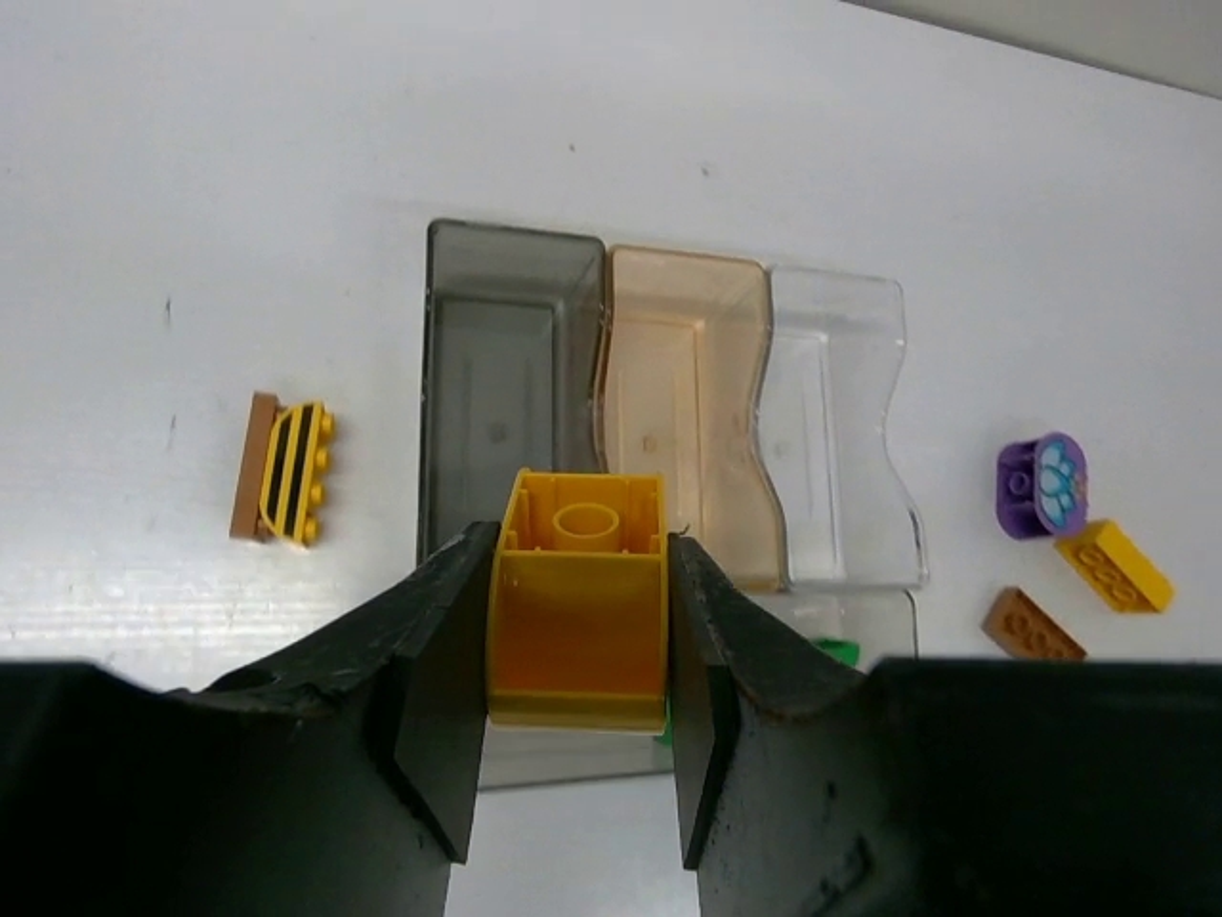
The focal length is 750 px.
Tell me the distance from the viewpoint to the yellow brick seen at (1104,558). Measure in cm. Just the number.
45
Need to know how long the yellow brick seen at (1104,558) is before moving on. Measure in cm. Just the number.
7
